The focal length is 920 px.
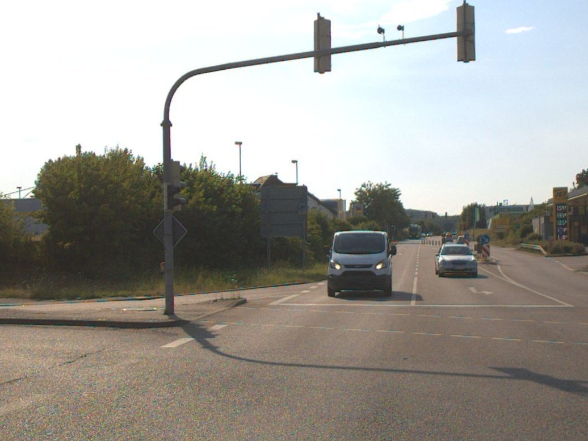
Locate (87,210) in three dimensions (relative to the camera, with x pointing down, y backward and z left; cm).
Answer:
(-40, -3722, 841)

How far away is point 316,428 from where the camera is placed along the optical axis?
7.72 metres

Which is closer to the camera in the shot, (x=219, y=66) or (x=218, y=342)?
(x=218, y=342)

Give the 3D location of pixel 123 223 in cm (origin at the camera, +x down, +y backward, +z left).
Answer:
(11, -3805, 709)

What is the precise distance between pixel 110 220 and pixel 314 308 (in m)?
18.5

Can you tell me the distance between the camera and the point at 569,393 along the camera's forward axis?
9.71 m

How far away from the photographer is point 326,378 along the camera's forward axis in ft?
35.8

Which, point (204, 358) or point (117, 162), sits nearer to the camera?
point (204, 358)

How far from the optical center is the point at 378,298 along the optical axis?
26.5 m

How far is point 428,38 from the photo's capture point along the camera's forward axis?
64.4 feet

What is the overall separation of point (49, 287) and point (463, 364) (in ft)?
88.2

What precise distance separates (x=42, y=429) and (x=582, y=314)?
48.5 ft

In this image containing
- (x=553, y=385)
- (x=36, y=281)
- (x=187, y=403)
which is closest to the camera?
(x=187, y=403)

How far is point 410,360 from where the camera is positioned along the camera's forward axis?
485 inches

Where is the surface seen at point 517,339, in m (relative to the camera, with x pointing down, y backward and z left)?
(1.89, -15.26, -3.73)

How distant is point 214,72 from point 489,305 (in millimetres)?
8916

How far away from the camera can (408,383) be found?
10.4 metres

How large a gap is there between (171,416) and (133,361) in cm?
418

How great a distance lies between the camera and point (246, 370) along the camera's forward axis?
11410mm

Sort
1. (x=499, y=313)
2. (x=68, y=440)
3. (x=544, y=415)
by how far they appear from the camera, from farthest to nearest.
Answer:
(x=499, y=313) → (x=544, y=415) → (x=68, y=440)

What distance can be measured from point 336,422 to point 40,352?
687cm

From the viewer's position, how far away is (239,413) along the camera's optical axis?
844cm

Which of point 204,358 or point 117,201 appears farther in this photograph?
point 117,201
